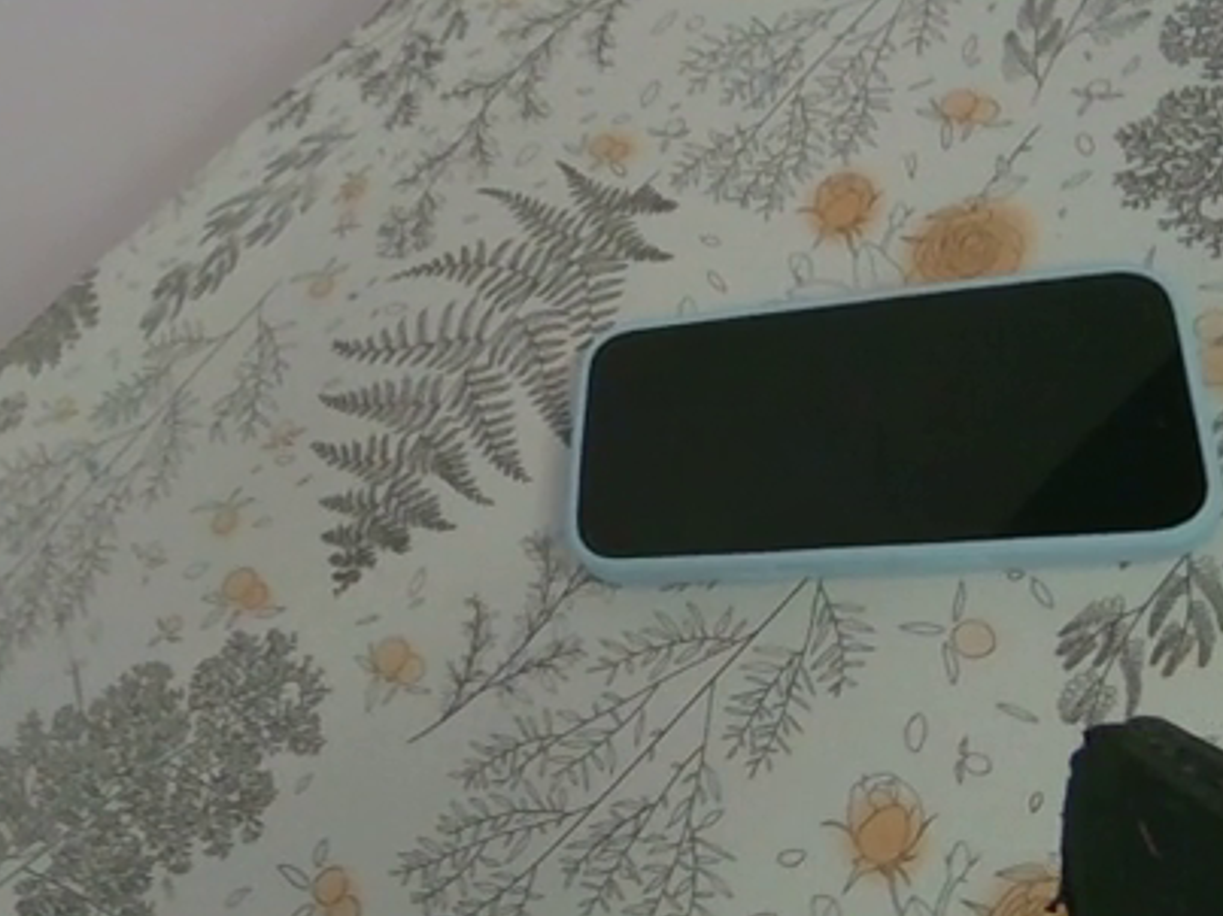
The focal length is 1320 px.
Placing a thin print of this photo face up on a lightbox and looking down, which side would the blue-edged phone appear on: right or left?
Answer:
right
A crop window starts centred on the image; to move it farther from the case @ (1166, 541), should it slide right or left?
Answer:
left
